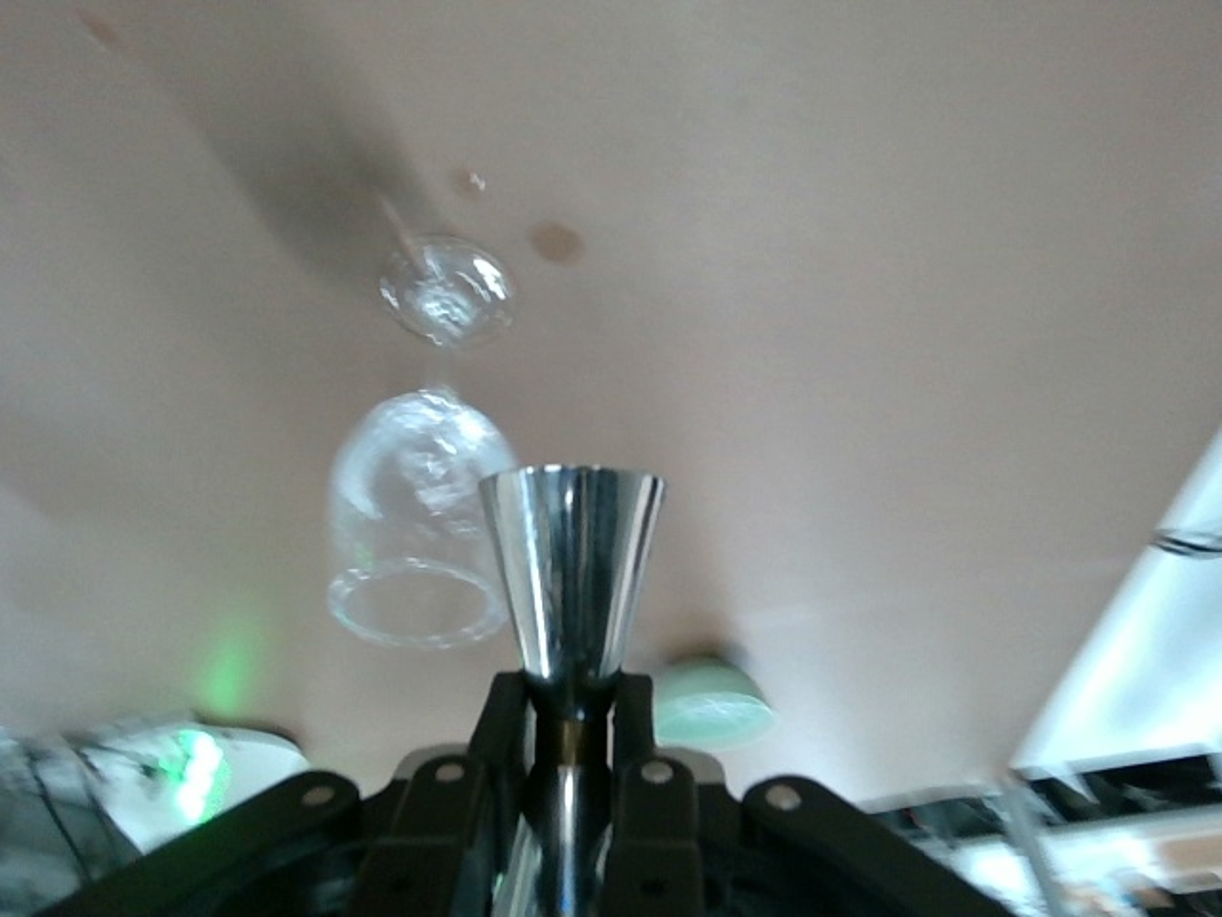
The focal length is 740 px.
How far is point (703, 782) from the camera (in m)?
0.125
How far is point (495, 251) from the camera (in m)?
0.391
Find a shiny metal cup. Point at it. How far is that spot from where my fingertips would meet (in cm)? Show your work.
Where the fingertips would meet: pixel (570, 746), depth: about 16.4 cm
Shiny metal cup: pixel (569, 526), depth: about 13.8 cm
Ahead = object depth - fingertip depth = 13.8 - 16.4 = -2.6 cm
Right of the fingertips: about 0.2 cm
Down from the fingertips: about -5.1 cm
Straight-line distance = sqrt(ahead^2 + right^2 + down^2) = sqrt((-2.6)^2 + 0.2^2 + (-5.1)^2) = 5.7 cm
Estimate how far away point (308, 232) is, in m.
0.372
